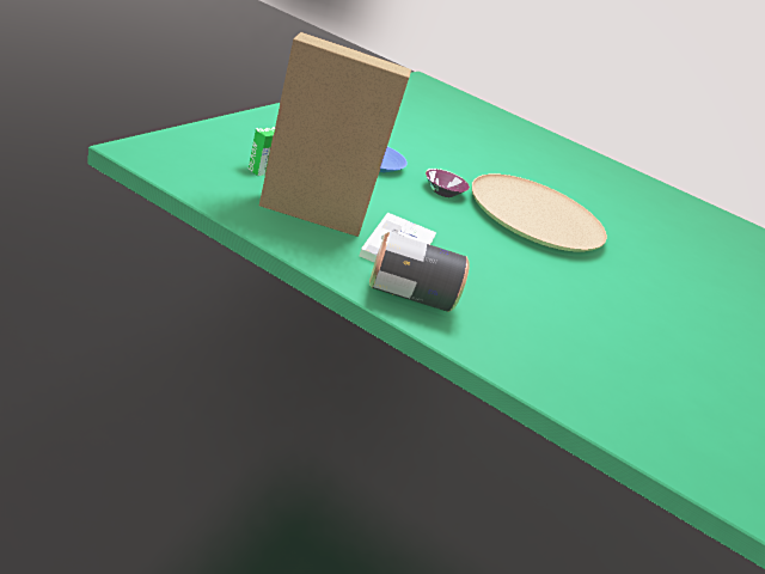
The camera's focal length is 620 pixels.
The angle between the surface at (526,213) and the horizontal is 0°.
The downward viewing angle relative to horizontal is 33°.
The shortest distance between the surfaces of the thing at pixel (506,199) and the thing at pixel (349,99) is 24.3 centimetres.
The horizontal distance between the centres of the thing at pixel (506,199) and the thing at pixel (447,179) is 17.5 centimetres.
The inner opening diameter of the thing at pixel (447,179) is 7.9 centimetres.
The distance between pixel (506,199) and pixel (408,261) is 47.5 centimetres.
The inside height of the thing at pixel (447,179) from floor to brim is 2.2 centimetres.
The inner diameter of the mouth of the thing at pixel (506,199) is 25.4 centimetres.
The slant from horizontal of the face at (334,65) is 90°.
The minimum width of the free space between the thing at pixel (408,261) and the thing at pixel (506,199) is 24.3 centimetres.
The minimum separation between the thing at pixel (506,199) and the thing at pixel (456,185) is 0.7 centimetres.
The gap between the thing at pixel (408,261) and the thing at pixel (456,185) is 28.1 centimetres.
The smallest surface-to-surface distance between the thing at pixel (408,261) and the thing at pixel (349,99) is 7.6 centimetres.
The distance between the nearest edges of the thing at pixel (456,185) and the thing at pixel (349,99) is 20.2 centimetres.
